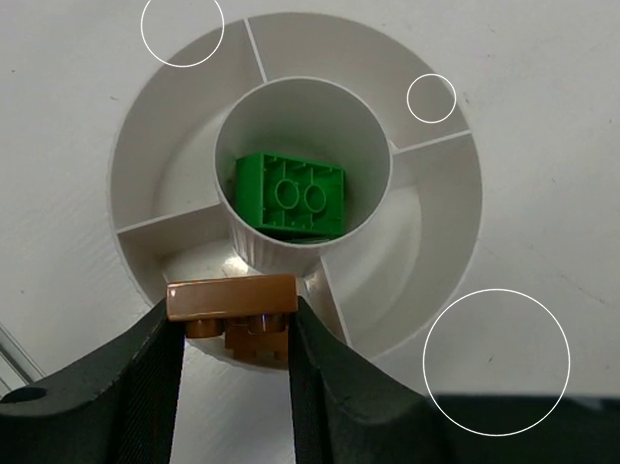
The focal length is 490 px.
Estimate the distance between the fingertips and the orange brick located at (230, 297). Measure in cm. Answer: 3.0 centimetres
